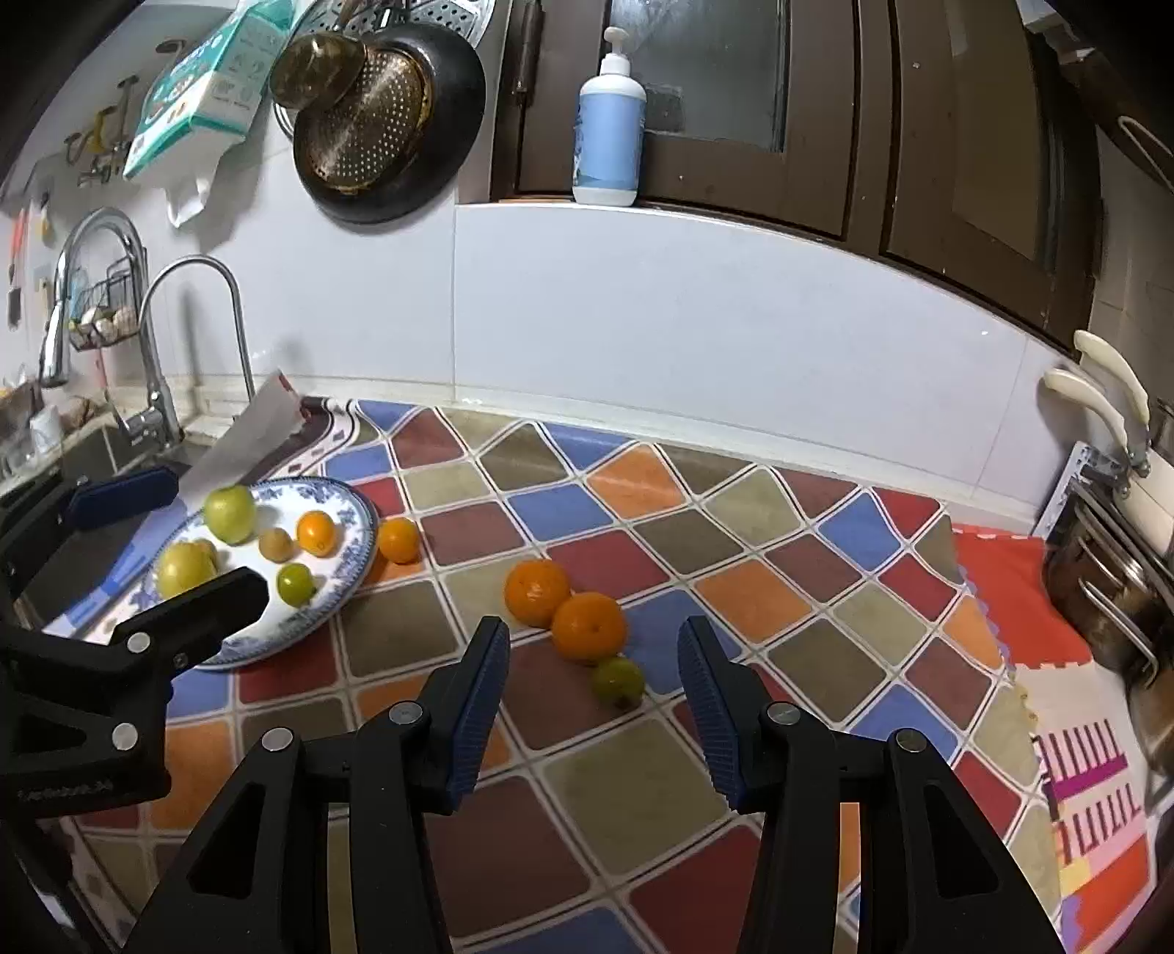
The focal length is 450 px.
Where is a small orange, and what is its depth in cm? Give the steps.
Pixel: (398, 540)
Endpoints: (399, 516), (399, 566)
Apparent size = 566 − 516 = 50 px
Physical size ≈ 3.5 cm
Depth = focal length × physical size / apparent size = 450 × 3.5 / 50 = 31.5 cm
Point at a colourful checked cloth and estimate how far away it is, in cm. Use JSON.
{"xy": [734, 588], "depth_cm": 31.6}
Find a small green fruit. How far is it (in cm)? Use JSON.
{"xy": [618, 681], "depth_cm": 22.0}
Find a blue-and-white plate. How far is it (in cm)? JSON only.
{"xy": [345, 588], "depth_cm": 26.1}
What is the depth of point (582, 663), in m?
0.240
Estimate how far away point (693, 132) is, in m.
0.331
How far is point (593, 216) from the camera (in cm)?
33.3
